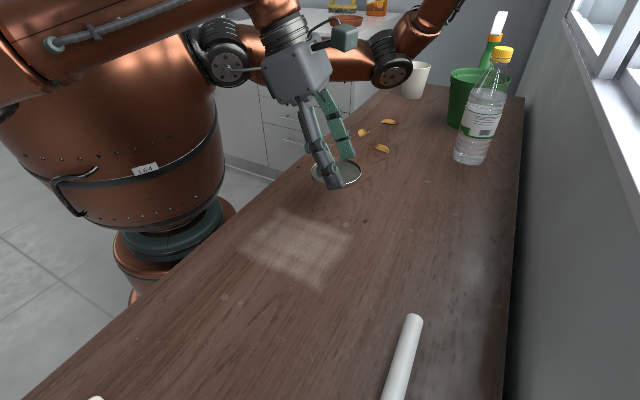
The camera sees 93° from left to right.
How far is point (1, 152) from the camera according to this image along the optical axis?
2.35 meters

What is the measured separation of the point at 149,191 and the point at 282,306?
1.427ft

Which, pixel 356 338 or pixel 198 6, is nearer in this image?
pixel 198 6

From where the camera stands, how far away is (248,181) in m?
2.00

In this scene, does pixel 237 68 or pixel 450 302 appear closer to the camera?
pixel 450 302

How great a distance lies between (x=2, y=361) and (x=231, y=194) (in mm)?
1168

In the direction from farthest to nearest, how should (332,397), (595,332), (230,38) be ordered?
(230,38) > (332,397) > (595,332)

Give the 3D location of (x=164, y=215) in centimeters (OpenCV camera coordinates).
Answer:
(-36.9, 3.7, 72.6)

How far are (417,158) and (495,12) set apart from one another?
121.4 centimetres

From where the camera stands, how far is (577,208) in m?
0.31

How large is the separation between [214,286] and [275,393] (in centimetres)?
16.0

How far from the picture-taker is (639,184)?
216mm

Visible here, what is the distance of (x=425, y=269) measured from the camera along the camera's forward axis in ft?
1.39

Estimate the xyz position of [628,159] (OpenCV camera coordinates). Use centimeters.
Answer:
(24.4, -3.2, 24.2)

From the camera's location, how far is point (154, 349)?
1.122ft

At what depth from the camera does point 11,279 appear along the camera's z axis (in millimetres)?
1407

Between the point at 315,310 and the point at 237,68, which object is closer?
the point at 315,310

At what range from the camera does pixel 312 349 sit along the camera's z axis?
1.114ft

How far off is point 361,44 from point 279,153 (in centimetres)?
111.0

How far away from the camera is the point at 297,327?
0.36 meters

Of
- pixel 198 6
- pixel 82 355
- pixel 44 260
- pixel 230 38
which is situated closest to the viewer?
pixel 198 6

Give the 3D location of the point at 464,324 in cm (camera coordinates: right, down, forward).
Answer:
(17.0, 14.6, 36.0)

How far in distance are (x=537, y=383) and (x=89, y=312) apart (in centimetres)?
155.2
